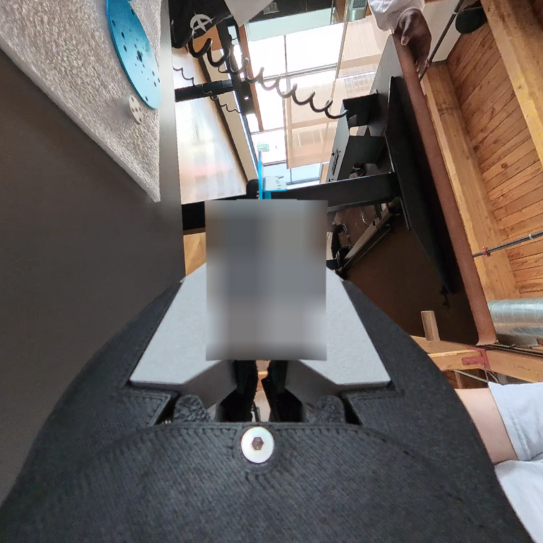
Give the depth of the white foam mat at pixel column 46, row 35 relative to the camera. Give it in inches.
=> Its depth is about 4.7 in.
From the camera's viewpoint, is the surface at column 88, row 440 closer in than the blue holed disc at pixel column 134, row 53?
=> yes
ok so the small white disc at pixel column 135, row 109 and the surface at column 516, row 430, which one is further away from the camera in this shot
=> It's the surface at column 516, row 430.
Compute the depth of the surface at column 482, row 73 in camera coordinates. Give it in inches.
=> Its depth is about 124.4 in.
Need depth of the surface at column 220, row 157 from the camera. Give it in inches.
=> 152.8 in or so.
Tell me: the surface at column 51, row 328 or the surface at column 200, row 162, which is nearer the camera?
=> The surface at column 51, row 328 is closest.
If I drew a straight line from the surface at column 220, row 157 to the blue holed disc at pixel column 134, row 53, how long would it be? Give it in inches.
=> Straight line: 159.2 in.
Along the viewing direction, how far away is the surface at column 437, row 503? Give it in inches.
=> Roughly 1.8 in from the viewpoint.
